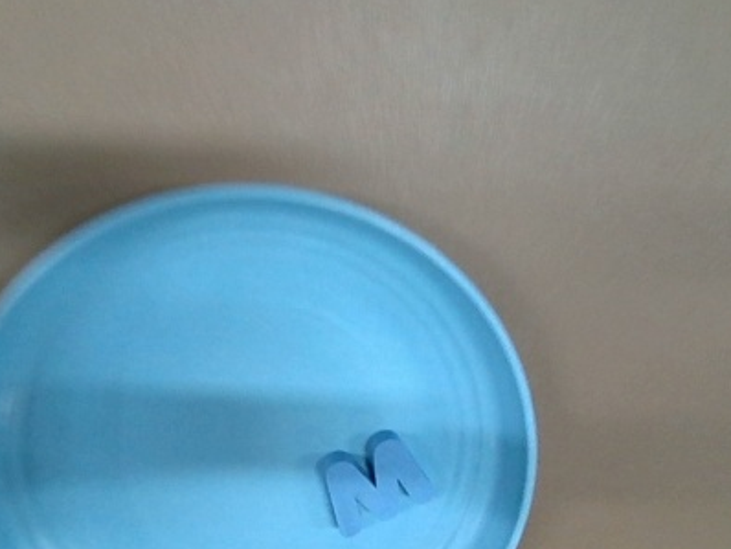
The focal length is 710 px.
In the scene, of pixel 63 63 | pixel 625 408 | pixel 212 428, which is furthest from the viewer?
pixel 625 408

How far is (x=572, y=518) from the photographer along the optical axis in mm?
281

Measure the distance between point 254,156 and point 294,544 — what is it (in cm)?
14.3

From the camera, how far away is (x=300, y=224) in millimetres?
231

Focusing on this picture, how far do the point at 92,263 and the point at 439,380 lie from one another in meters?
0.12

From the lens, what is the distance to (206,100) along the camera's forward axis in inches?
9.17

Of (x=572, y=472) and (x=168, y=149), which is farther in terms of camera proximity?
(x=572, y=472)

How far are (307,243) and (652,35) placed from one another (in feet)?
0.45

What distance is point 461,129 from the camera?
9.63 inches

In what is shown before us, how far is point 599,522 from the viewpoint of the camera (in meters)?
0.28

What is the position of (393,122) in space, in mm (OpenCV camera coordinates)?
(9, -51, 241)

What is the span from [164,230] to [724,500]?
24.3cm

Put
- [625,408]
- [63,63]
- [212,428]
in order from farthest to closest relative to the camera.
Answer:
[625,408] > [212,428] > [63,63]

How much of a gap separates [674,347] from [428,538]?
118mm

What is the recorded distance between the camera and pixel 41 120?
0.748 ft

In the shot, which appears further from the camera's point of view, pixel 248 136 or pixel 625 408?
pixel 625 408

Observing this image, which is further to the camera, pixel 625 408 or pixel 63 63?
pixel 625 408

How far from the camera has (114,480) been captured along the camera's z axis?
0.25 m

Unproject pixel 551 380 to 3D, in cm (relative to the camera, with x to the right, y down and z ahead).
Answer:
(7.0, 4.0, 26.7)

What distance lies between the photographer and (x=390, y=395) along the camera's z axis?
10.01 inches

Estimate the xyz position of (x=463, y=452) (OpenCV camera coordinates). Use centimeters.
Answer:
(3.6, 6.5, 25.8)

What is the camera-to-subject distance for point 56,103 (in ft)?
0.75

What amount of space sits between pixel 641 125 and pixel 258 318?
14.8 cm
